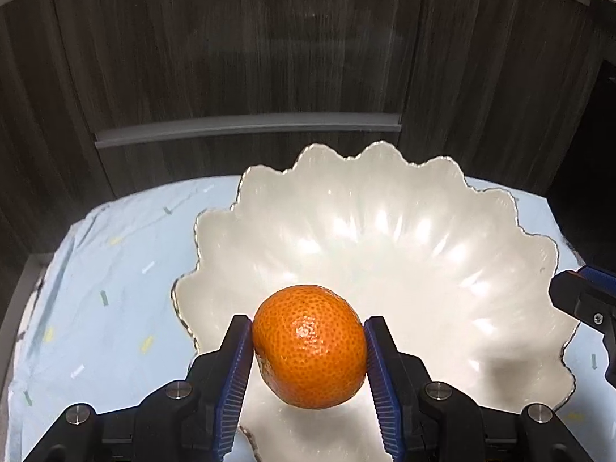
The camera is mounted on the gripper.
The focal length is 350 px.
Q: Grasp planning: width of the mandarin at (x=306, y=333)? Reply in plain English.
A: roughly 3.5 cm
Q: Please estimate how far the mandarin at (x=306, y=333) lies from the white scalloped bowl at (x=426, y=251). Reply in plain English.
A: My estimate is 22.7 cm.
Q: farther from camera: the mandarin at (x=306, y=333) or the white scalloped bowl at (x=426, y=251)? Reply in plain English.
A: The white scalloped bowl.
